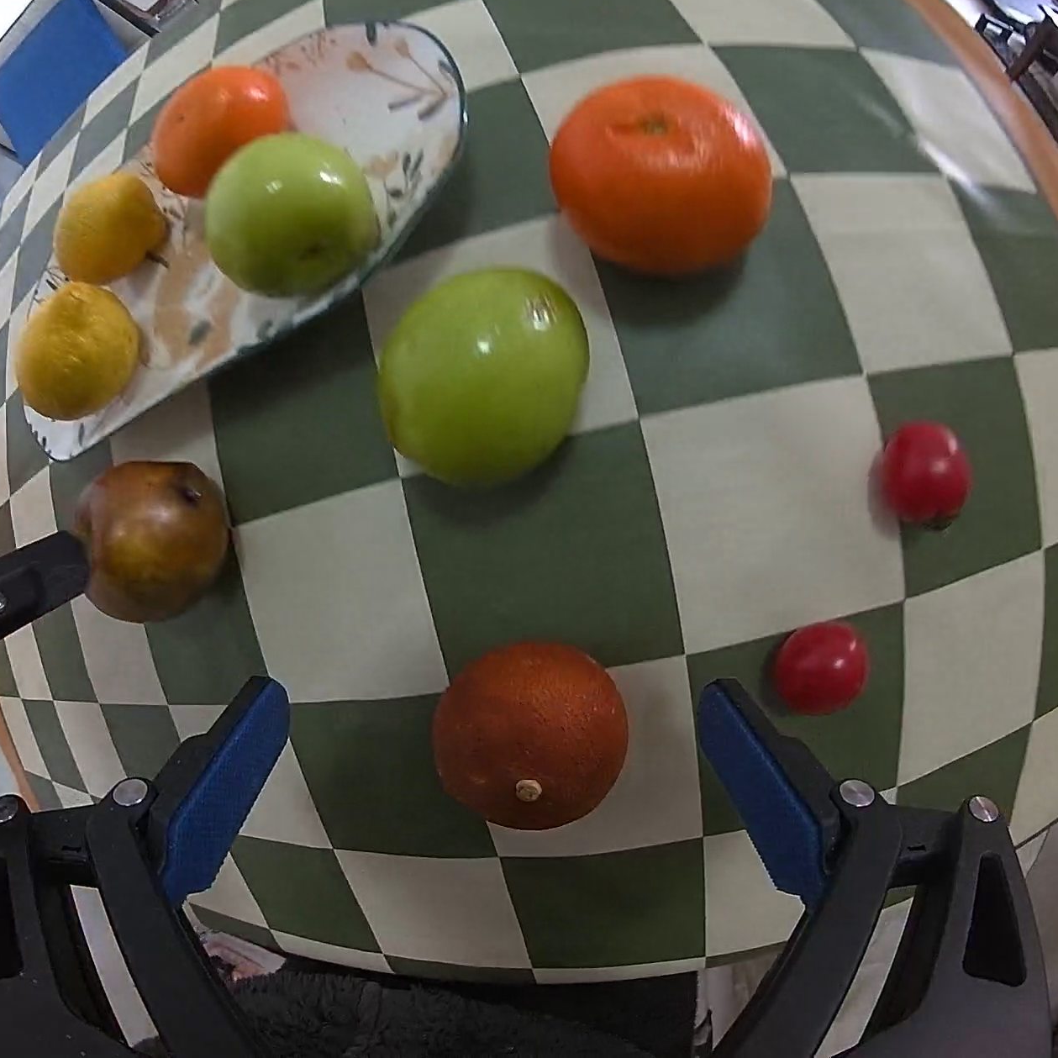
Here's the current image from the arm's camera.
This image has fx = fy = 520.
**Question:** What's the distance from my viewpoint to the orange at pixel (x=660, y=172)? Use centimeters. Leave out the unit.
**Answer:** 9.8

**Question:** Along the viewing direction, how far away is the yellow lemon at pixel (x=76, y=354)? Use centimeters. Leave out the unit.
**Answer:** 14.2

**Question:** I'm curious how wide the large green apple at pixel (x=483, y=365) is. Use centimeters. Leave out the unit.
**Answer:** 5.0

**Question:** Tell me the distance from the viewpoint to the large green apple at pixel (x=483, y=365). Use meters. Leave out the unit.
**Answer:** 0.113

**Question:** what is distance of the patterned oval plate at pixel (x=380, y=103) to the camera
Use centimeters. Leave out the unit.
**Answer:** 14.6

